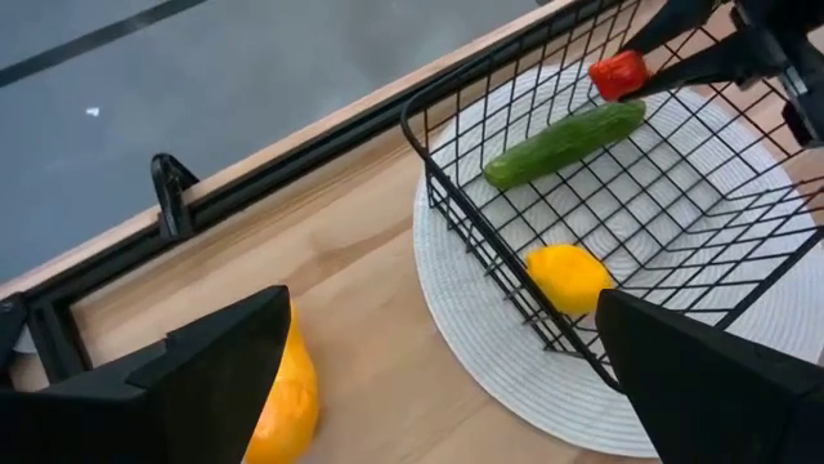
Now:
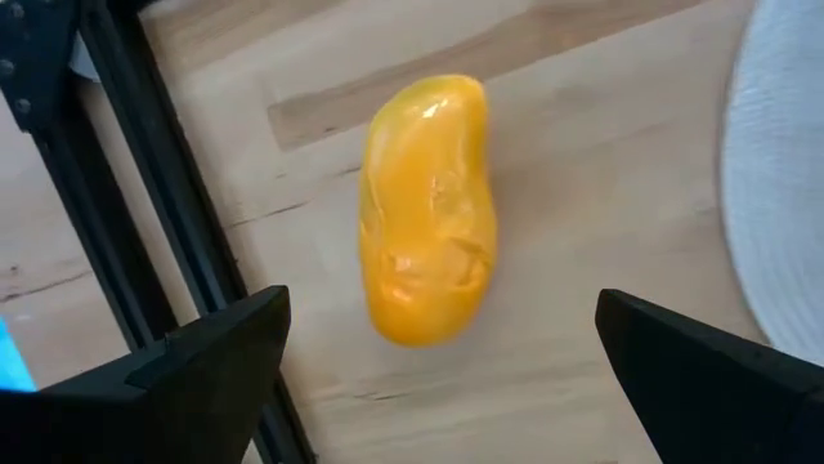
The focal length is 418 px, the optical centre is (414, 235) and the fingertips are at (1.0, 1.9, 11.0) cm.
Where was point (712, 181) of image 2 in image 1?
[429, 318]
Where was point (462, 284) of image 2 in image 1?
[298, 412]
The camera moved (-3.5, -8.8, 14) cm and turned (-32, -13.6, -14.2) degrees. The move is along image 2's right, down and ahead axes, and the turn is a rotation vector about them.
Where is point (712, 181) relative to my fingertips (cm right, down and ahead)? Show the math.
Same point in image 1: (429, 318)
Lens distortion: small
Corrected for the turn = (429, 318) rotated by (32, 13.6, 14.2) degrees = (544, 92)
Disparity in x = 544 − 712 = -168 px
Pixels from centre = 544 − 414 = 130 px
Depth = (focal length × move right − pixels from centre × move ahead) ÷ disparity = (418 × (-3.5) − 130 × 14) ÷ (-168) = (-1463 − 1820) ÷ (-168) = -3283 ÷ (-168) = 19.5 cm
Right of the camera ≈ 14.1 cm
Down from the camera ≈ -2.6 cm
Offset = (right, down, depth) − fingertips = (14.1, -2.6, 19.5) − (1.0, 1.9, 11.0) = (13.1, -4.5, 8.5) cm
Between the fingers? no
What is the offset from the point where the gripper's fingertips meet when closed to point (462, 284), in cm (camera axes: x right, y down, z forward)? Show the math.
Same point in image 1: (298, 412)
Lens distortion: small
Corrected for the turn = (298, 412) rotated by (32, 13.6, 14.2) degrees = (397, 149)
Disparity in y = 149 − 284 = -135 px
Pixels from centre = 149 − 235 = -86 px
Depth = (focal length × move down − pixels from centre × move ahead) ÷ disparity = (418 × (-8.8) − (-86) × 14) ÷ (-135) = (-3678.4 − (-1204)) ÷ (-135) = -2474.4 ÷ (-135) = 18.3 cm
Right of the camera = (x − centre x) × depth ÷ focal length = (462 − 414) × 18.3 ÷ 418 = 2.1 cm
Down from the camera = (y − centre y) × depth ÷ focal length = (284 − 235) × 18.3 ÷ 418 = 2.1 cm
Offset = (right, down, depth) − fingertips = (2.1, 2.1, 18.3) − (1.0, 1.9, 11.0) = (1.1, 0.2, 7.3) cm
Between the fingers? no
